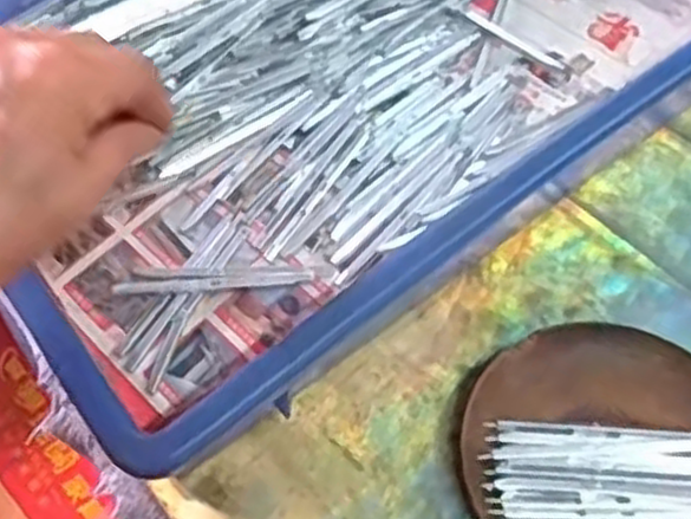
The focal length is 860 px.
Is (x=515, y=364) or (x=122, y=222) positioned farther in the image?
(x=122, y=222)

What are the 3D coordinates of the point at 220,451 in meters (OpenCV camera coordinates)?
(-0.053, 0.079, 0.356)

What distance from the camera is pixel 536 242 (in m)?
0.41

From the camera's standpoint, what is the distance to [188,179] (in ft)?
1.37

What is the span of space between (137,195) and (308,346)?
15.3 cm

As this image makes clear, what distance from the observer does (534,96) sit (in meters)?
0.45

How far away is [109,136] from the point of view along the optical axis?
30.1cm

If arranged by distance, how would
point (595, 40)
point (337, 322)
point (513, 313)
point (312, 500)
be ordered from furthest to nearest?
point (595, 40), point (513, 313), point (312, 500), point (337, 322)

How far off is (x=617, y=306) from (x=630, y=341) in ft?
0.10

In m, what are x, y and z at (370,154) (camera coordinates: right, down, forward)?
(0.011, -0.052, 0.423)

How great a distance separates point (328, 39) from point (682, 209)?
193mm

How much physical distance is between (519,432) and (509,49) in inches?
8.36

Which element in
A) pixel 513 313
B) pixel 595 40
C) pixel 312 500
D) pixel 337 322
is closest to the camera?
pixel 337 322

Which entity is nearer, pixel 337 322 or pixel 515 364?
pixel 337 322

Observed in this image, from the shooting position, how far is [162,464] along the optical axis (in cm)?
28.5

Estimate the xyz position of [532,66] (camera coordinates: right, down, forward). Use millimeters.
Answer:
(97, -102, 460)

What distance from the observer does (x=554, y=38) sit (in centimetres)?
47.2

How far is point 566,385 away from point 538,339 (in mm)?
22

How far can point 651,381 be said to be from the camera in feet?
1.21

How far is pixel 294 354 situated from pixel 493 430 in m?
0.10

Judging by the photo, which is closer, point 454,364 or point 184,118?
point 454,364

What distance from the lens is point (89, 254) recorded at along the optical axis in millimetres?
397

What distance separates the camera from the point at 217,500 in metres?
0.35
